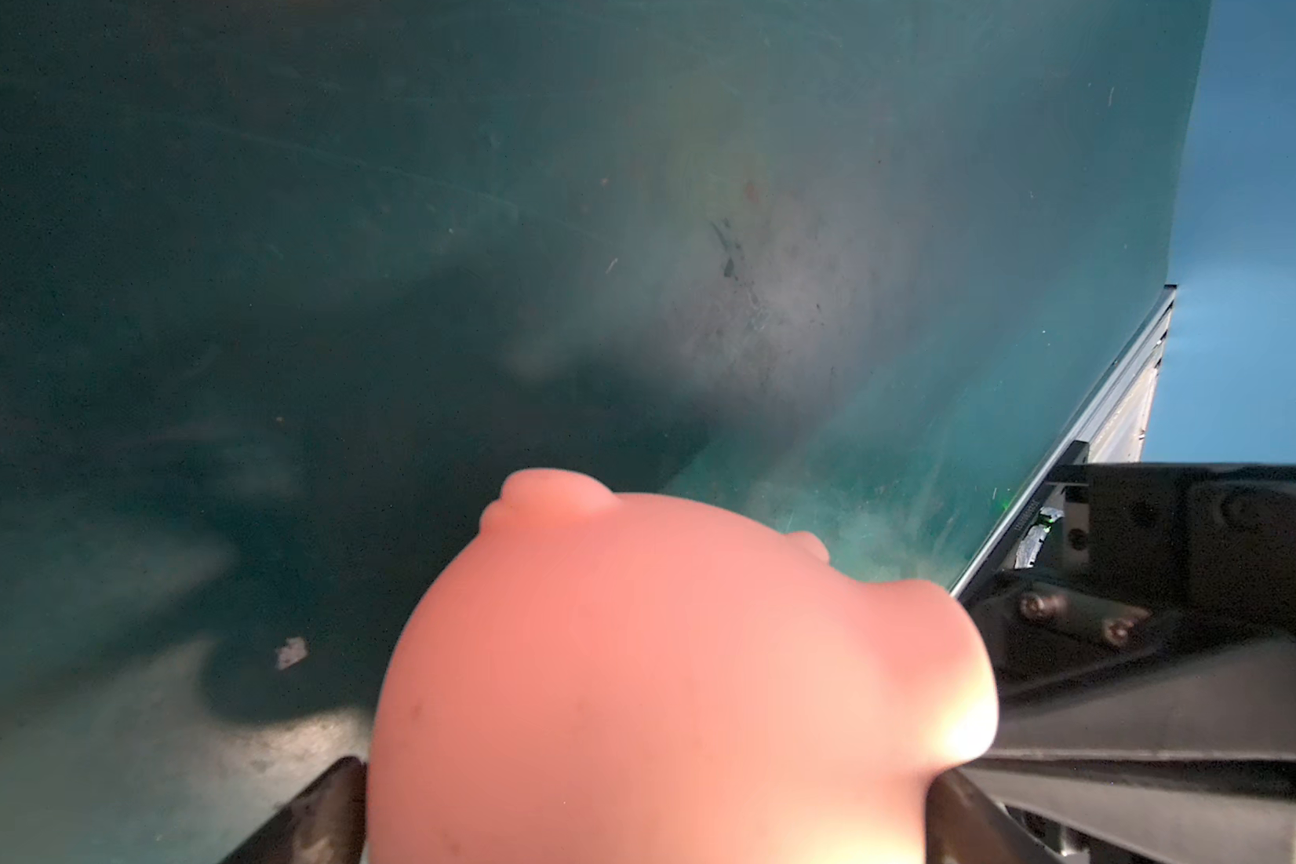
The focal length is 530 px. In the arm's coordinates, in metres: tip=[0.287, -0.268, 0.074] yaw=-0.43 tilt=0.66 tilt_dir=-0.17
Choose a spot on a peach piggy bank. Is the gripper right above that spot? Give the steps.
Peach piggy bank: at (671, 712)
Spot straight below the gripper: (636, 739)
Offset right in the image ≈ -0.005 m (measured in the arm's xy plane; from this camera angle, the point appears right of the landing spot)
Offset up in the image ≈ 0.020 m
Image right, in the arm's axes = (cos(yaw), sin(yaw)) = (cos(-0.43), sin(-0.43)) = (0.909, -0.417)
Image up, in the arm's axes = (-sin(yaw), cos(yaw)) = (0.417, 0.909)
Move = offset right * image right + offset up * image up = -0.005 * (0.909, -0.417) + 0.020 * (0.417, 0.909) = (0.004, 0.020) m
New position = tip + move = (0.287, -0.268) + (0.004, 0.020) = (0.291, -0.248) m
Distance to move = sqrt(0.004^2 + 0.020^2) = 0.02040 m
Lined up (within 0.02 m)? 0.02040 >= 0.02, so no
